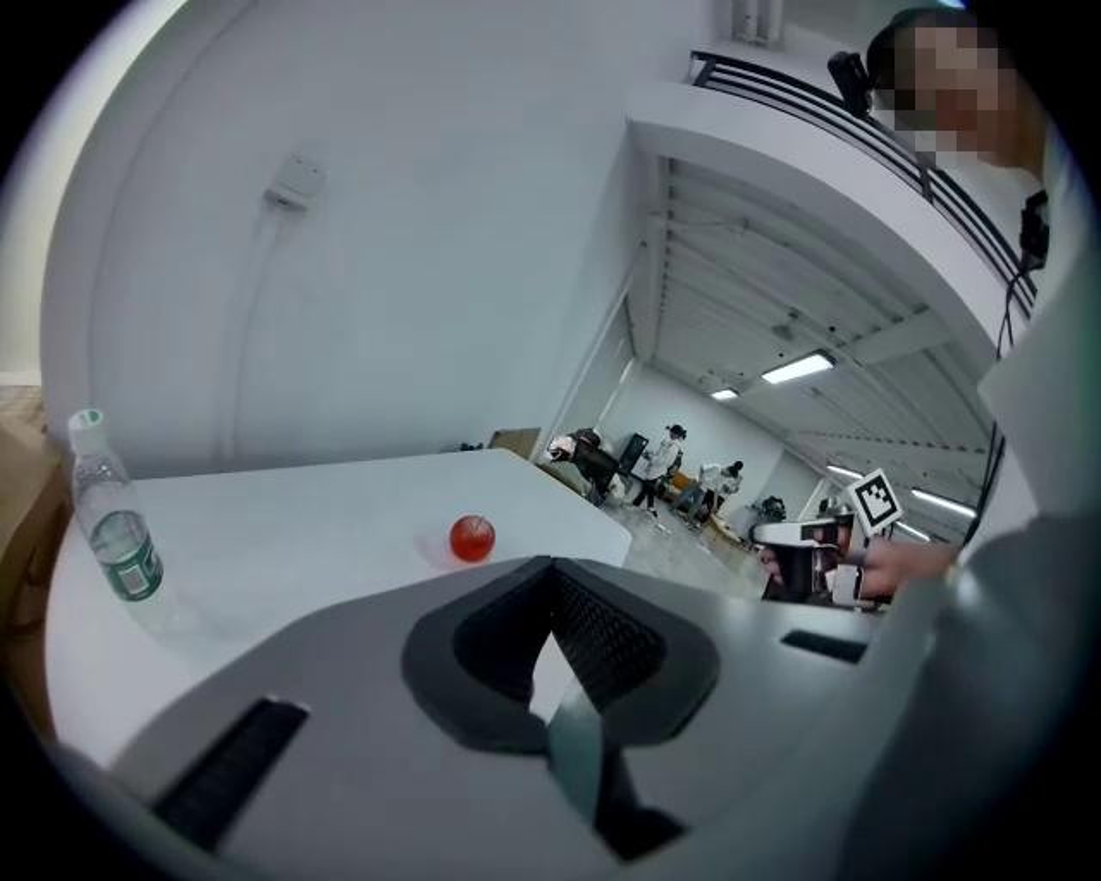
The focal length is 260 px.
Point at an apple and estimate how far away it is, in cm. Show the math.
Position in the image: (473, 539)
Opposite edges: (449, 539), (494, 539)
Apparent size = 494 - 449 = 45 px
Actual size ≈ 7.5 cm
Distance from the camera = focal length · actual size / apparent size = 260 · 7.5 / 45 = 43.3 cm
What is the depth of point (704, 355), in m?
3.962
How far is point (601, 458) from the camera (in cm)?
237.4
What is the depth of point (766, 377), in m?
2.472
